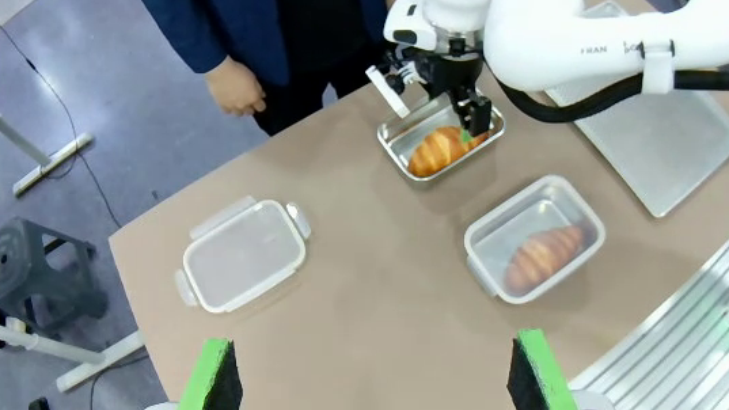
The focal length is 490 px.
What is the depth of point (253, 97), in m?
0.80
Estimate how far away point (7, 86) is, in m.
2.23
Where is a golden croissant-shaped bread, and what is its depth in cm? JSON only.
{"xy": [546, 251], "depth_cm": 67.1}
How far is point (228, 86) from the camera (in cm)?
77.8
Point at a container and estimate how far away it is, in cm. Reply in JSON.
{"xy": [549, 204], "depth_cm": 74.2}
